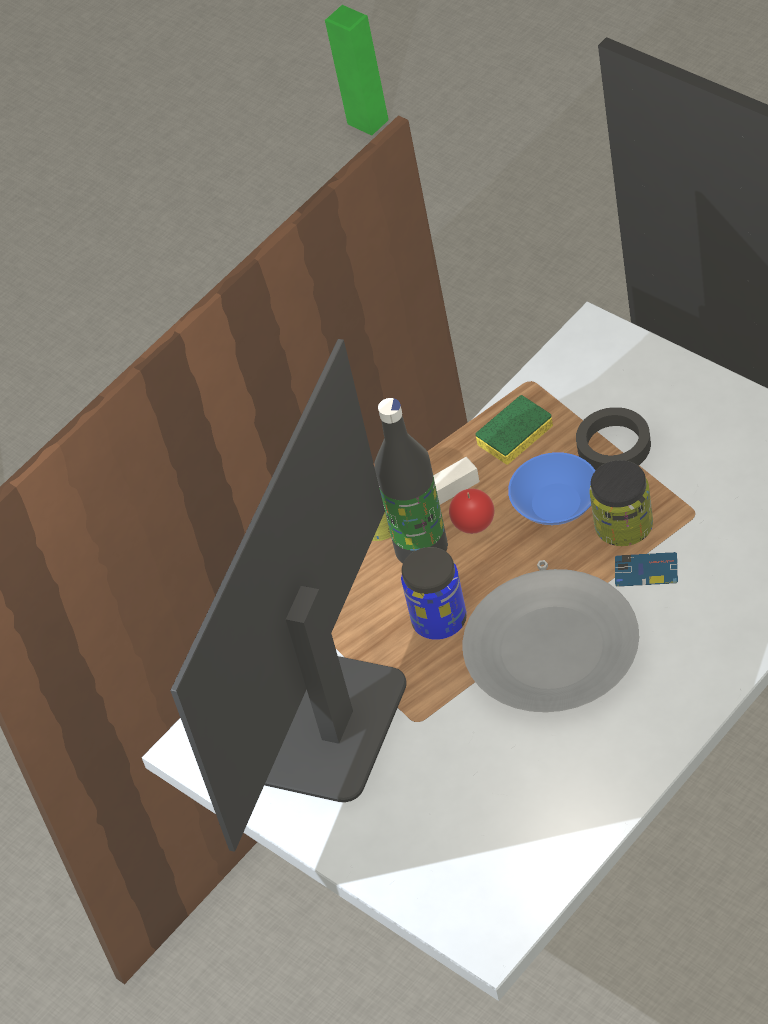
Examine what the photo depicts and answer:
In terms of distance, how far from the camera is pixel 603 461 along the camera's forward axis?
12.476 feet

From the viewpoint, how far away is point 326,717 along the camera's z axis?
139.28 inches

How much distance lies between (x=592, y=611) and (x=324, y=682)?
0.411 meters

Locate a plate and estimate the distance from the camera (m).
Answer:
(550,640), 3.642 m

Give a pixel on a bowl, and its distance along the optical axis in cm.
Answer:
(552, 488), 381.2 cm

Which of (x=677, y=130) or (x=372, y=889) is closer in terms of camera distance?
(x=372, y=889)

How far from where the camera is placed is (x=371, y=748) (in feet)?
11.703

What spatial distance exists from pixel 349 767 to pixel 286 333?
2.584 feet

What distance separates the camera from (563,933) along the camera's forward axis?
14.563ft

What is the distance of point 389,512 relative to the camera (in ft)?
12.097

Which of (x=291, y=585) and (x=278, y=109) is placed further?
(x=278, y=109)

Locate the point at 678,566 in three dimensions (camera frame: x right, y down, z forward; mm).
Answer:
(406, 75, 3695)

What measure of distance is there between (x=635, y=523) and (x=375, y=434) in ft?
2.552

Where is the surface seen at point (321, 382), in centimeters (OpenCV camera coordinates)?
(-7.9, -16.3, 336.8)

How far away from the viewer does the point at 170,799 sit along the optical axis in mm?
4363

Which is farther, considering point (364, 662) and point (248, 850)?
point (248, 850)

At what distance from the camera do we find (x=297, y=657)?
3.444 meters

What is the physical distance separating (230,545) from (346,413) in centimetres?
75.7

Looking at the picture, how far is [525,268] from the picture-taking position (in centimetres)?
542.5
